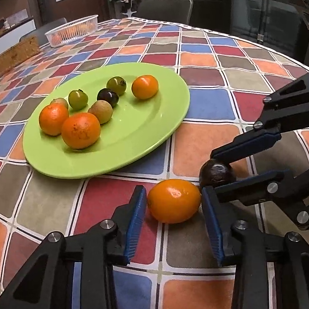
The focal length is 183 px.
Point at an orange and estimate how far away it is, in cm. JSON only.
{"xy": [174, 200], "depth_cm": 11.1}
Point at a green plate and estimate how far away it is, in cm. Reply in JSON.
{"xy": [146, 132], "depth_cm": 17.2}
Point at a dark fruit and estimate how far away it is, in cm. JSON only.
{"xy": [216, 172], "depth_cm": 12.9}
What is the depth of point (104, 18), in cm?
183.3
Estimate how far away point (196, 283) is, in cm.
9.5
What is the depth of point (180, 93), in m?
0.207
